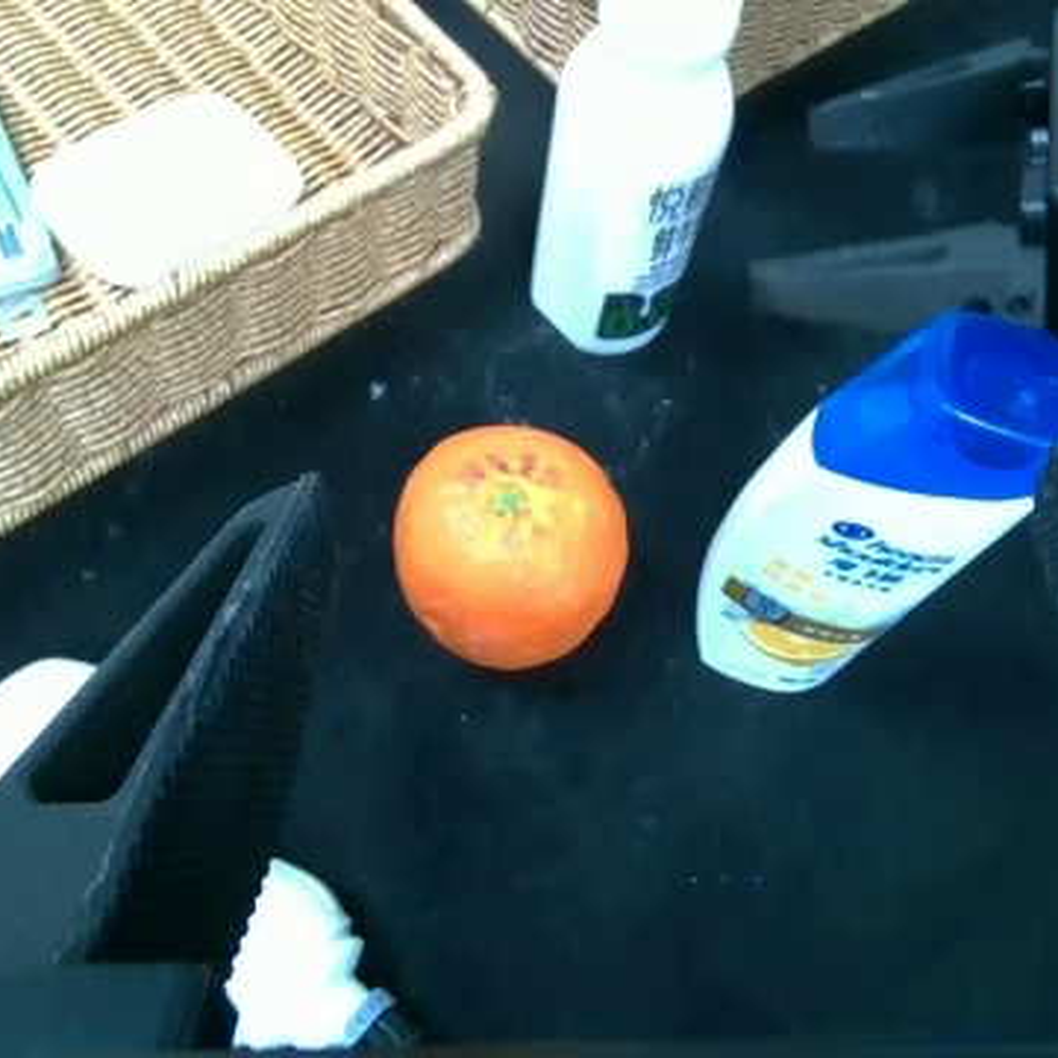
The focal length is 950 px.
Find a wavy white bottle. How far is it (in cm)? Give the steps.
Position in the image: (648, 101)
Edges: (551, 161), (714, 184)
Size in the image = √((714 - 551)² + (184 - 161)²) = 165 px
True size ≈ 5.5 cm
Depth = focal length · true size / size in the image = 950 · 5.5 / 165 = 31.7 cm
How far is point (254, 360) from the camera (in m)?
0.345
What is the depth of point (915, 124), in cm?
32.1
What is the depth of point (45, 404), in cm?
28.4
